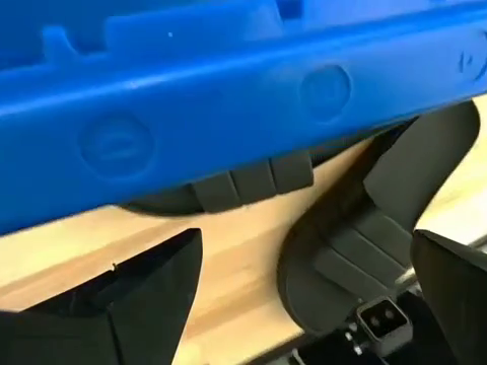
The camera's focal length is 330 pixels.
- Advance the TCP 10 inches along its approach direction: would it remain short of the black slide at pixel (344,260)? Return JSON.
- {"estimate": false}
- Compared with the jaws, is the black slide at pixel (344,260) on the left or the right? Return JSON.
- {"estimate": "right"}
